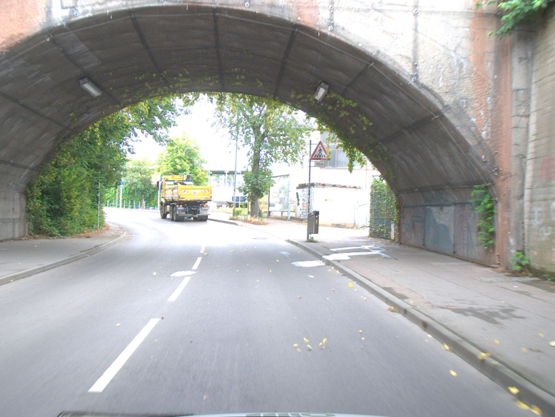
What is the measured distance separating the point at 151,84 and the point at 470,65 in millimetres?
10446

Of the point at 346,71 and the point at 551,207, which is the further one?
the point at 346,71

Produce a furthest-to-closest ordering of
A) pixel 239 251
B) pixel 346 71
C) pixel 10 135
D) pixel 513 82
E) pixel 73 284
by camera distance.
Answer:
pixel 239 251 → pixel 10 135 → pixel 346 71 → pixel 513 82 → pixel 73 284

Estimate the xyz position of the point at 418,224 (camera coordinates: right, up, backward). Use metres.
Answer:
(4.81, -0.52, -19.23)

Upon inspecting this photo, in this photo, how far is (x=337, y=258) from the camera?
1518cm

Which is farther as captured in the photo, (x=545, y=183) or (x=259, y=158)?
(x=259, y=158)

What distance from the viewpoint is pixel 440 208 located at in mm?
17003

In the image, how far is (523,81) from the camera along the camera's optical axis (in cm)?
1232

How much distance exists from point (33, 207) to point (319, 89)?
38.1 feet

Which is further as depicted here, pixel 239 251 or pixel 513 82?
pixel 239 251

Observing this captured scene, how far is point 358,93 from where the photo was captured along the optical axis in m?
15.7

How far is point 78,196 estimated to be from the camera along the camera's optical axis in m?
23.9

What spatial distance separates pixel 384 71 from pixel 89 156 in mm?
16340

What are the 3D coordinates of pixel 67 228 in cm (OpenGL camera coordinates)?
(-855, -79, -2254)

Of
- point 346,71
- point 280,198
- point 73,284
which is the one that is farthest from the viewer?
point 280,198

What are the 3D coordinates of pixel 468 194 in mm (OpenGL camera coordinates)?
(4965, 344, -14745)

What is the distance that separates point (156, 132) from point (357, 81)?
17.6 metres

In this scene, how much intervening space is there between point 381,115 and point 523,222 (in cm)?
524

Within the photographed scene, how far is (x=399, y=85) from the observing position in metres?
13.1

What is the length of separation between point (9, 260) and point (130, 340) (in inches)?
360

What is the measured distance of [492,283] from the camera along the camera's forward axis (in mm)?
10616

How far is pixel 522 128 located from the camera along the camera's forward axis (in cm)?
1232

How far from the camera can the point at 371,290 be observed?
10430 millimetres
